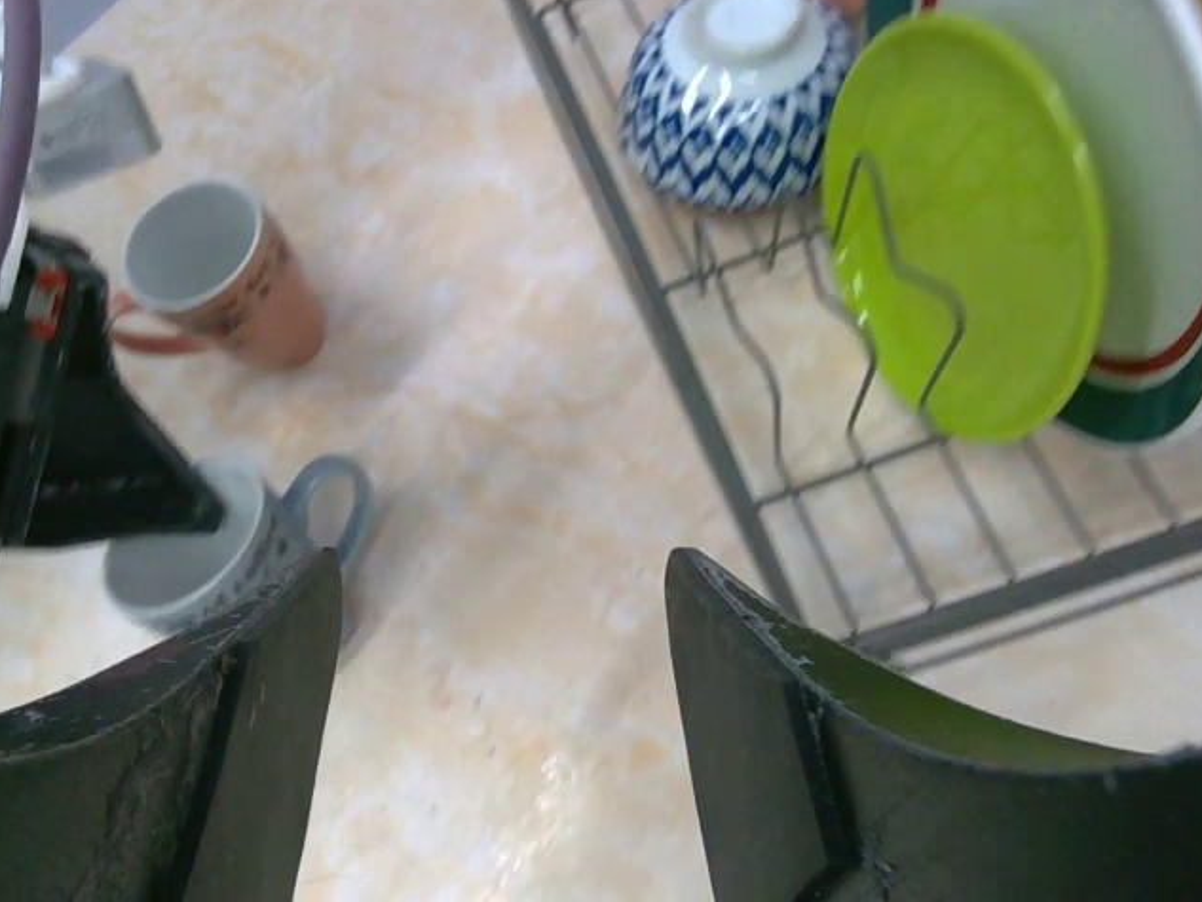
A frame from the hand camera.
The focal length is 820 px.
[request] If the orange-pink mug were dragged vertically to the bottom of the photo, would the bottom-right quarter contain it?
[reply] no
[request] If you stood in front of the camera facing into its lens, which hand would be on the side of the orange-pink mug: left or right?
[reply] right
